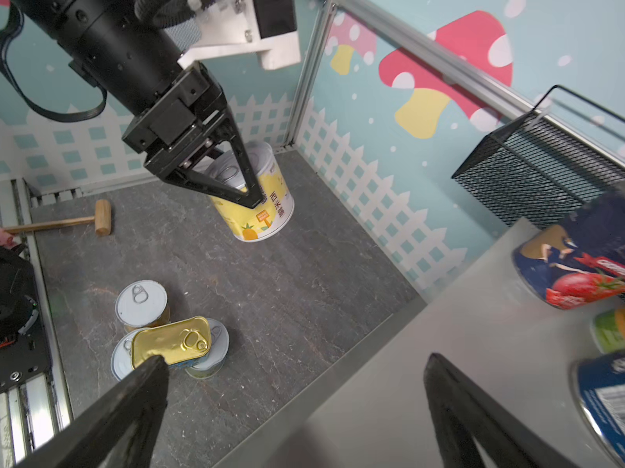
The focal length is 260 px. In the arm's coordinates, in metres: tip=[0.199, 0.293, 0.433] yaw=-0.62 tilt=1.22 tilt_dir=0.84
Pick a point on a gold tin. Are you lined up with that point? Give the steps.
Gold tin: at (181, 340)
Spot straight below the gripper: (212, 452)
Gap right in the picture: about -0.074 m
Gap up in the picture: about 0.111 m
Picture right, in the arm's axes = (cos(yaw), sin(yaw)) = (cos(-0.62), sin(-0.62)) = (0.814, -0.581)
Picture up, in the arm's axes = (-sin(yaw), cos(yaw)) = (0.581, 0.814)
Move = gap right * picture right + gap up * picture up = -0.074 * (0.814, -0.581) + 0.111 * (0.581, 0.814) = (0.004, 0.133) m
Target = tip + move = (0.199, 0.293) + (0.004, 0.133) = (0.203, 0.426) m
Length of the move = sqrt(0.004^2 + 0.133^2) = 0.133 m
Lined up (within 0.02 m)? 0.133 >= 0.02, so no
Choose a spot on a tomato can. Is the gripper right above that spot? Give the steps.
Tomato can: at (608, 250)
Spot straight below the gripper: (212, 452)
Gap right in the picture: about 0.280 m
Gap up in the picture: about 0.107 m
Picture right, in the arm's axes = (cos(yaw), sin(yaw)) = (cos(-0.62), sin(-0.62)) = (0.814, -0.581)
Picture up, in the arm's axes = (-sin(yaw), cos(yaw)) = (0.581, 0.814)
Move = gap right * picture right + gap up * picture up = 0.280 * (0.814, -0.581) + 0.107 * (0.581, 0.814) = (0.290, -0.076) m
Target = tip + move = (0.199, 0.293) + (0.290, -0.076) = (0.489, 0.217) m
Length of the move = sqrt(0.290^2 + (-0.076)^2) = 0.300 m
Lined up (within 0.02 m)? 0.300 >= 0.02, so no
